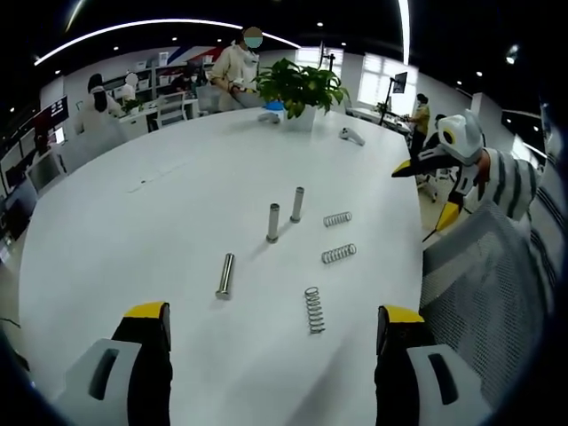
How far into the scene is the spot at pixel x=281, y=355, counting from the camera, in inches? That's 5.8 in.
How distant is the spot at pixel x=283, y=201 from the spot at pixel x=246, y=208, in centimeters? Approximately 6.9 cm.
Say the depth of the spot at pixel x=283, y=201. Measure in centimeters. Approximately 33.8 cm.
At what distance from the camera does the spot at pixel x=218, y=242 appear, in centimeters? Estimated at 25.2 cm.
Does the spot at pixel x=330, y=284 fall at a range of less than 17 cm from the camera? no
